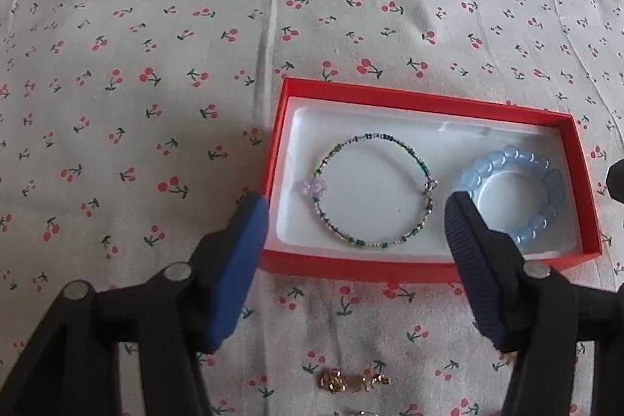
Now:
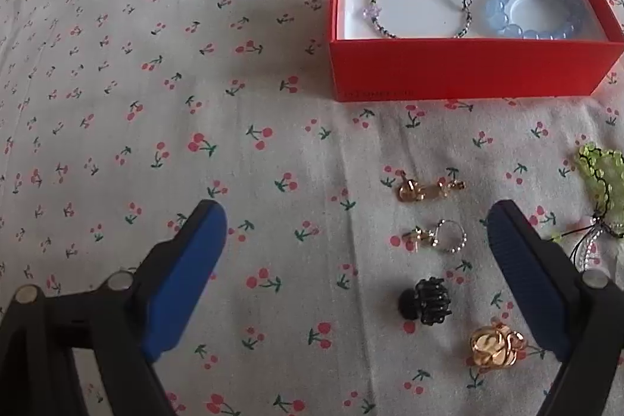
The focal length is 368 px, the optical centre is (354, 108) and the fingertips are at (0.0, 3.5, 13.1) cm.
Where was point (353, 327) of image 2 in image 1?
out of view
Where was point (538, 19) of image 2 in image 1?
[510, 200]
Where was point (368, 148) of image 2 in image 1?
[293, 331]
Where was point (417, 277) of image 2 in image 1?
out of view
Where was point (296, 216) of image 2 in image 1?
[213, 393]
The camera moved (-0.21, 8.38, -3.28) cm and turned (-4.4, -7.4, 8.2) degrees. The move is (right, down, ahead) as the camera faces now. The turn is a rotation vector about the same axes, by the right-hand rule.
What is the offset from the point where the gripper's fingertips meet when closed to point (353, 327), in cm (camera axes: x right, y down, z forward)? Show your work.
In image 1: out of view, so can't triangulate
Depth by eye ≈ 15.4 cm
Right of the camera ≈ 0.0 cm
Down from the camera ≈ 10.5 cm
Offset = (right, down, depth) − fingertips = (0.0, 10.5, 15.4) − (0.0, 3.5, 13.1) = (0.0, 7.0, 2.3) cm
Between the fingers? no
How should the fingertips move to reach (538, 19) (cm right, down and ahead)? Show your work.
In image 1: (510, 200)
Lens distortion: too large to triangulate
Depth by eye ≈ 20.9 cm
Right of the camera ≈ 11.8 cm
Down from the camera ≈ -5.7 cm
Offset = (right, down, depth) − fingertips = (11.8, -5.7, 20.9) − (0.0, 3.5, 13.1) = (11.8, -9.2, 7.8) cm
Between the fingers? no
